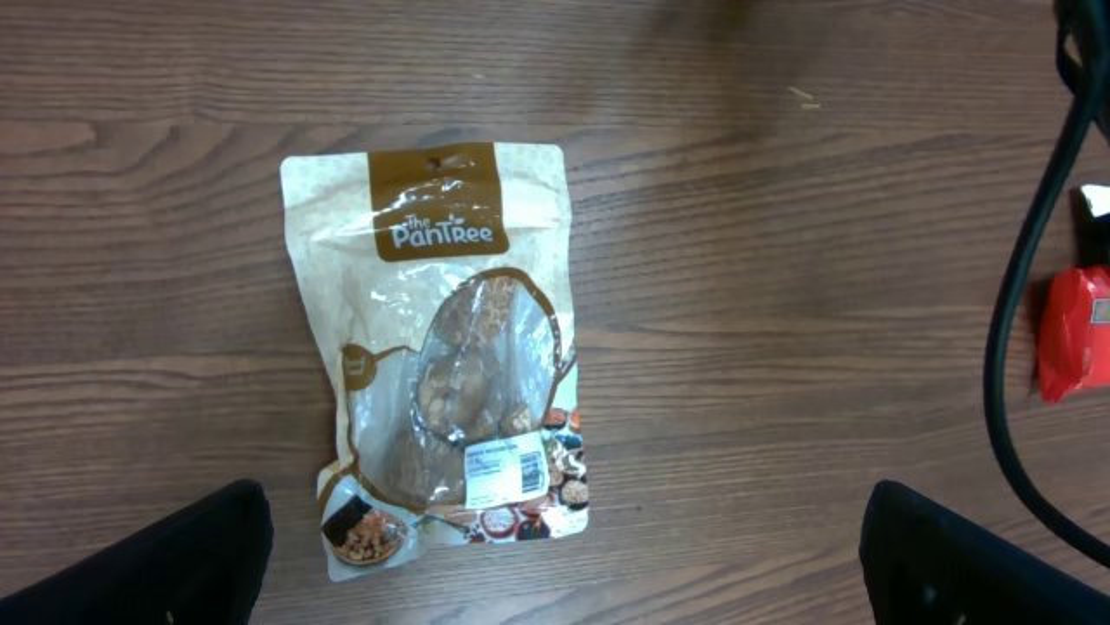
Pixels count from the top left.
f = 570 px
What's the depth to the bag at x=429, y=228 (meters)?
0.296

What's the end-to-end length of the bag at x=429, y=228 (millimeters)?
215

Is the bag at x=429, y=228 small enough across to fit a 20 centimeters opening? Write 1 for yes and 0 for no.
1

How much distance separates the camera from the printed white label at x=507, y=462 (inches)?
12.3

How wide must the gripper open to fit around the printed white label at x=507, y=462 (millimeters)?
46

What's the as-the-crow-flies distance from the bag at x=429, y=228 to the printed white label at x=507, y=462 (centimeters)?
13.4

